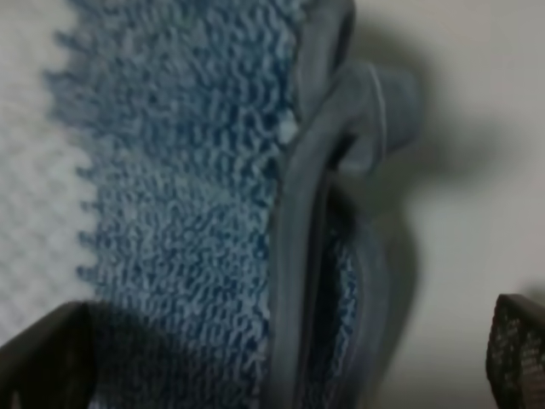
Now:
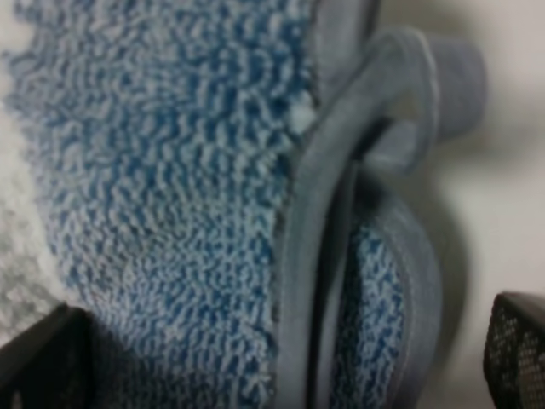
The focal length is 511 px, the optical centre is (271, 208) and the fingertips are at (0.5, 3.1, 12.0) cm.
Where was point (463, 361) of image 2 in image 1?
[403, 367]
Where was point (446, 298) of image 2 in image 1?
[392, 304]
